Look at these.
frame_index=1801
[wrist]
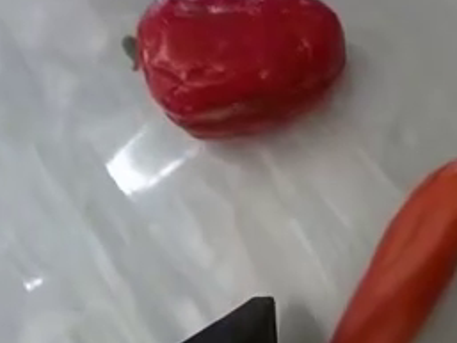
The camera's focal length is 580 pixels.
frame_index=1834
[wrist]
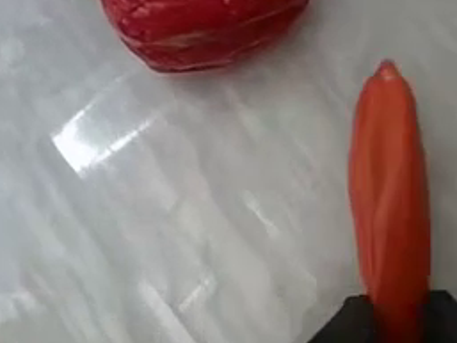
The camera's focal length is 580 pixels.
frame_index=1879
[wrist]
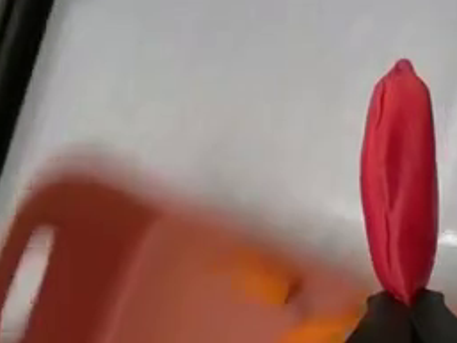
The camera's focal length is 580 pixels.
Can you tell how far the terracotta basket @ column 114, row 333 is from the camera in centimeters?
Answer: 33.3
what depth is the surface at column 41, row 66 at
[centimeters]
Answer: 39.2
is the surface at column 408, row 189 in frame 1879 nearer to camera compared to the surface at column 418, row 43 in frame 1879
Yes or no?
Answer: yes
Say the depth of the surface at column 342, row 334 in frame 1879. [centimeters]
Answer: 26.5
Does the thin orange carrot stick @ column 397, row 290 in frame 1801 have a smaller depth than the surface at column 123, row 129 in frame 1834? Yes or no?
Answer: yes
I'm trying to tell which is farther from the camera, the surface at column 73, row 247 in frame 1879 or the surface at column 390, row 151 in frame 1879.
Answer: surface at column 73, row 247 in frame 1879
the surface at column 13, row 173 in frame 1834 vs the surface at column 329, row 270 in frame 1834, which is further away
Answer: surface at column 13, row 173 in frame 1834
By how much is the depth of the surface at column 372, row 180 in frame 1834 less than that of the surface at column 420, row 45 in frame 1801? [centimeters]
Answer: 2.1
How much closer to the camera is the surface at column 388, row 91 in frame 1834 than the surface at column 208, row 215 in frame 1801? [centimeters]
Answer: 2.4
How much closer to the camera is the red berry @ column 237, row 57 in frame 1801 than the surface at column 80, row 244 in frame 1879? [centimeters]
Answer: 19.8
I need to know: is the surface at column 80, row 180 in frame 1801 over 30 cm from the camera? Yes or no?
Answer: no
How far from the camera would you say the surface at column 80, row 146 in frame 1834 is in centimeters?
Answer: 12.4
